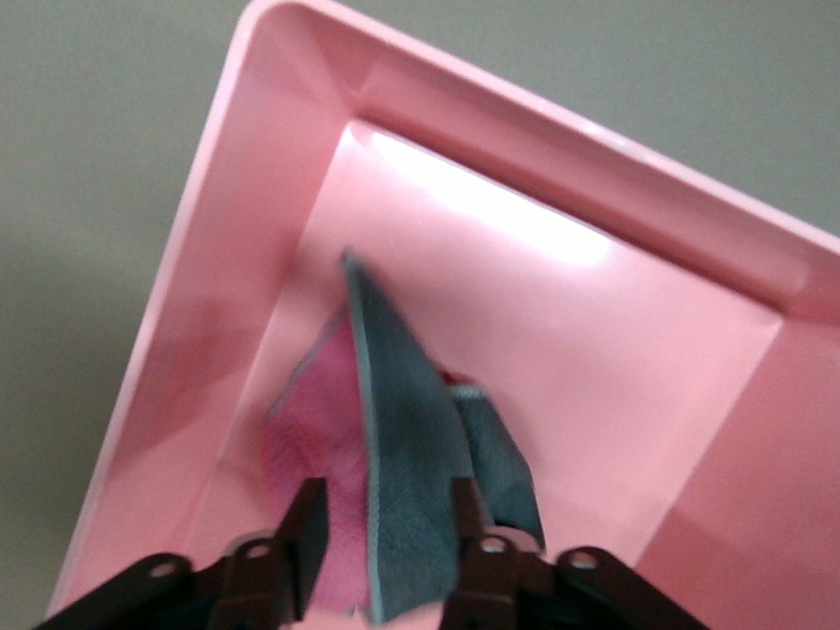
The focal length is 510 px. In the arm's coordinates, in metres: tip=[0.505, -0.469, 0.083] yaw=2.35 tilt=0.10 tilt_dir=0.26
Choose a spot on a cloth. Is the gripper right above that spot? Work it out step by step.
Cloth: pixel (406, 419)
Going straight down, the gripper lands at: (402, 432)
Offset right in the picture ≈ 0.001 m
Offset up in the picture ≈ 0.006 m
Picture right, in the arm's axes = (cos(yaw), sin(yaw)) = (cos(2.35), sin(2.35)) = (-0.703, 0.711)
Picture up, in the arm's axes = (-sin(yaw), cos(yaw)) = (-0.711, -0.703)
Move = offset right × picture right + offset up × picture up = 0.001 × (-0.703, 0.711) + 0.006 × (-0.711, -0.703) = (-0.005, -0.004) m
Target = tip + move = (0.505, -0.469) + (-0.005, -0.004) = (0.500, -0.473) m
Length of the move = √((-0.005)² + (-0.004)²) = 0.006 m
Lined up (within 0.02 m)? 0.006 < 0.02, so yes
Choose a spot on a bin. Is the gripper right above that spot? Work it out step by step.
Bin: pixel (197, 341)
Going straight down, the gripper lands at: (402, 432)
Offset right in the picture ≈ -0.068 m
Offset up in the picture ≈ 0.048 m
Picture right, in the arm's axes = (cos(yaw), sin(yaw)) = (cos(2.35), sin(2.35)) = (-0.703, 0.711)
Picture up, in the arm's axes = (-sin(yaw), cos(yaw)) = (-0.711, -0.703)
Move = offset right × picture right + offset up × picture up = -0.068 × (-0.703, 0.711) + 0.048 × (-0.711, -0.703) = (0.014, -0.082) m
Target = tip + move = (0.505, -0.469) + (0.014, -0.082) = (0.519, -0.551) m
Length of the move = √(0.014² + (-0.082)²) = 0.083 m
Lined up (within 0.02 m)? 0.083 ≥ 0.02, so no
